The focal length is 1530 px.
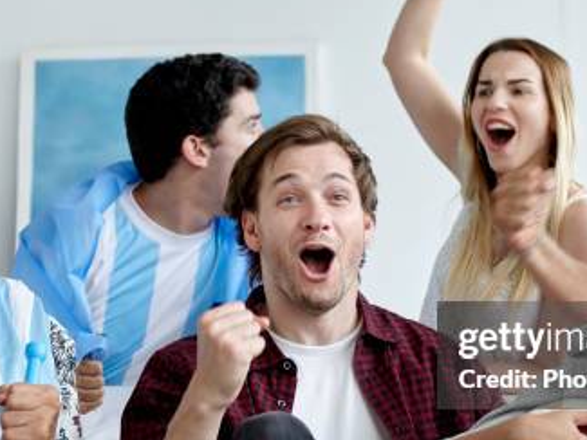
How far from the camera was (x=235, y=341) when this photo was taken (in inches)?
66.6

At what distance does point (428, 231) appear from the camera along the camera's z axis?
3.39 metres

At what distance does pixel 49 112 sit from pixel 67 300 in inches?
27.3

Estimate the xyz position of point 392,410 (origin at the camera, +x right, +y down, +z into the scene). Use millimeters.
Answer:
(126, 242, 1933)

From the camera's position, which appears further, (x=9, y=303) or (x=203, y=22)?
(x=203, y=22)

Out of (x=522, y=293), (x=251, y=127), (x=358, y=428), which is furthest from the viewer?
(x=251, y=127)

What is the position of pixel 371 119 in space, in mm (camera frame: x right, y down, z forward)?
(176, -227, 3451)

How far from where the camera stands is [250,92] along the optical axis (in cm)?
321

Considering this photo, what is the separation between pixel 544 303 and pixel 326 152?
1.91 ft

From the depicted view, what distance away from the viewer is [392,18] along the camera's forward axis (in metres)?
3.50

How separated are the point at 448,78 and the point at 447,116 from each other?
486mm

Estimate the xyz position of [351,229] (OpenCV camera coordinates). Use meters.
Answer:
(0.08, 0.01, 2.06)

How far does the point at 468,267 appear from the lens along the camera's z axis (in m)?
2.60

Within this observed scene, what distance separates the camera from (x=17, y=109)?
3.52 m

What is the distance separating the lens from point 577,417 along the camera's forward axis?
169 cm

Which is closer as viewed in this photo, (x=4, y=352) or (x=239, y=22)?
(x=4, y=352)

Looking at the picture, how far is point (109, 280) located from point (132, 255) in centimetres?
7

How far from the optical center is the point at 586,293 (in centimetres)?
244

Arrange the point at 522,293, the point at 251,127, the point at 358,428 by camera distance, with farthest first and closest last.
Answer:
1. the point at 251,127
2. the point at 522,293
3. the point at 358,428

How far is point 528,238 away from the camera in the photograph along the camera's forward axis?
8.20ft

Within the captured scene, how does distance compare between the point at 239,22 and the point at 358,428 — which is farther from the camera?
the point at 239,22

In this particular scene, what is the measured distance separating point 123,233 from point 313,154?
1.00 meters

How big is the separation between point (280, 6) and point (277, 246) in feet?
5.19
